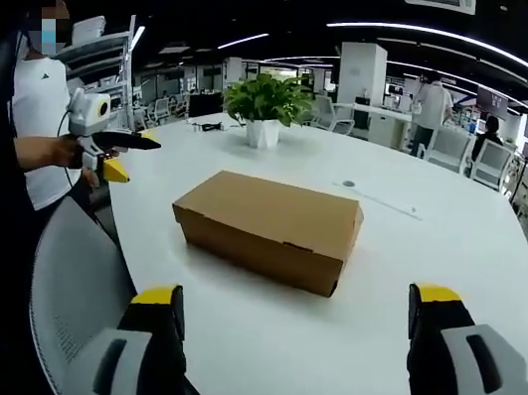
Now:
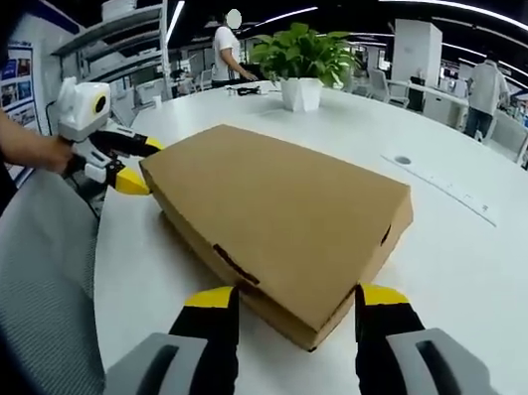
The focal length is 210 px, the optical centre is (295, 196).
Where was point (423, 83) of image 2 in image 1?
[368, 103]
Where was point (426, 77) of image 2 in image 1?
[370, 96]
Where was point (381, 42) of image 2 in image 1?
[327, 63]
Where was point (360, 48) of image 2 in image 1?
[307, 70]
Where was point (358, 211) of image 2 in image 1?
[327, 218]
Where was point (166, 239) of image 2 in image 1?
[196, 255]
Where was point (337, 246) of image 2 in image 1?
[321, 233]
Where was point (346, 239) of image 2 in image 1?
[324, 230]
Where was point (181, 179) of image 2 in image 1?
[220, 210]
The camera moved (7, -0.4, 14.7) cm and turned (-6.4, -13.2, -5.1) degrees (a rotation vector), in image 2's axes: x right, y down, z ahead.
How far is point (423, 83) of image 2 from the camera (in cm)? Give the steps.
In image 1: (368, 103)
Lens distortion: too large to triangulate
Depth by eye: about 389.7 cm
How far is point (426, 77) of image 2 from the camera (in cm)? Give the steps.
In image 1: (370, 96)
Lens distortion: too large to triangulate
Depth by eye: about 378.5 cm
